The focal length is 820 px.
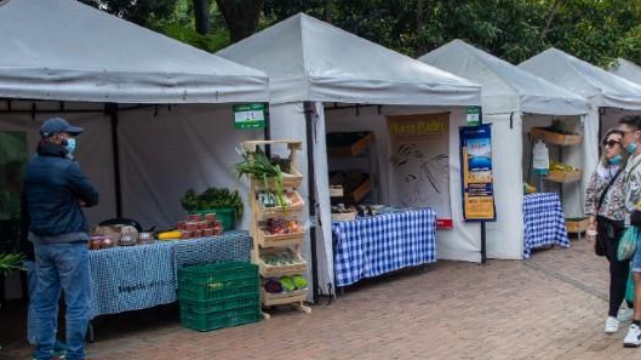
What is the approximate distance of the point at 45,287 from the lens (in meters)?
6.59

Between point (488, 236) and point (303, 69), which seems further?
point (488, 236)

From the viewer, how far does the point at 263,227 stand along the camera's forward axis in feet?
27.5

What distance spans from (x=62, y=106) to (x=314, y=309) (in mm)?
3960

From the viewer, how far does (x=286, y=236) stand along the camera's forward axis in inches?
326

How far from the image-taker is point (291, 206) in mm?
8282

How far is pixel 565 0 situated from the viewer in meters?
19.4

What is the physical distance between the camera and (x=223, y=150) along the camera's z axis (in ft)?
30.6

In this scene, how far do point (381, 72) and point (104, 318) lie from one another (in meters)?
4.04

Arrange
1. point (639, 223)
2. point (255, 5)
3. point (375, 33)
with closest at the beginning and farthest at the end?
point (639, 223), point (255, 5), point (375, 33)

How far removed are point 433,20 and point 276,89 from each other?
9.55 m

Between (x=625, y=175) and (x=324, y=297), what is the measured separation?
391 cm

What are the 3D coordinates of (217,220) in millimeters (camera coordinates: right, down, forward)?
(-1054, 418, 8619)

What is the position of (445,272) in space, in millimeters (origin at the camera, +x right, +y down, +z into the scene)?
(1623, 1197, 10477)

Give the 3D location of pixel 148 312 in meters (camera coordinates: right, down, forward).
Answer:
(-1.86, 1.44, 9.12)

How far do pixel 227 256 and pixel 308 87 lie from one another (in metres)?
1.92

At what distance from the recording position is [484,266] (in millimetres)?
10718

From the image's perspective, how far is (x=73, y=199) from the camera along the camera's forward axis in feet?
21.4

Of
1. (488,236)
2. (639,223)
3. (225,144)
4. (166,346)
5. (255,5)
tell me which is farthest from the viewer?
(255,5)

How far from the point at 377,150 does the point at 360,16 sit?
24.0 ft

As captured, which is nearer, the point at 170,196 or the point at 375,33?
the point at 170,196

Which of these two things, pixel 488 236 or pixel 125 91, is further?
pixel 488 236

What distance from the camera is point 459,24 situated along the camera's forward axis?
1730cm
